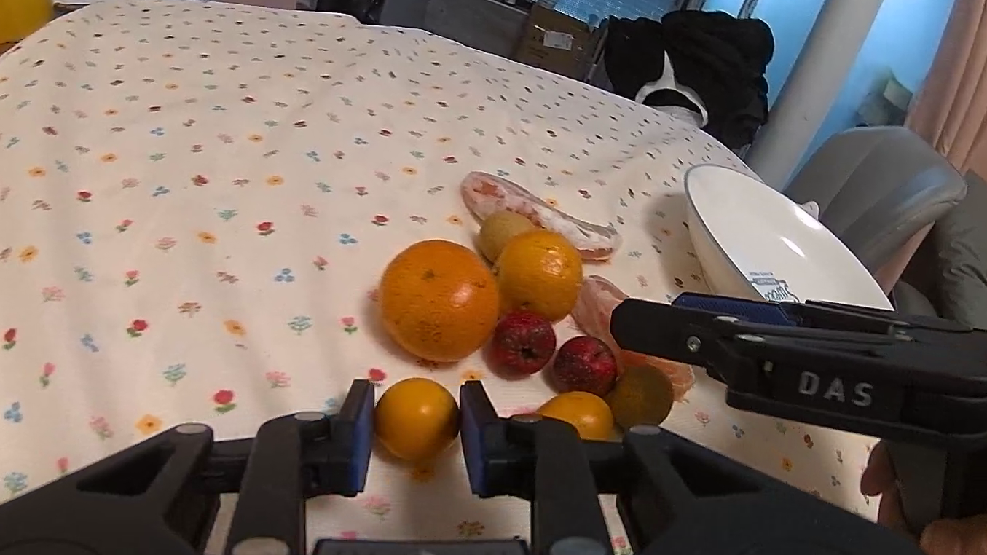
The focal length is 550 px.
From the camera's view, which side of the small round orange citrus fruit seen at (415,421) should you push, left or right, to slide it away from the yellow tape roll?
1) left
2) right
1
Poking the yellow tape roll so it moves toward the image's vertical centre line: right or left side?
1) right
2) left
2
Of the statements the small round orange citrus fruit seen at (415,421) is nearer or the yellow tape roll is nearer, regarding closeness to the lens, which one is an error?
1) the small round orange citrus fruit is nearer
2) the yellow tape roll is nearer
2
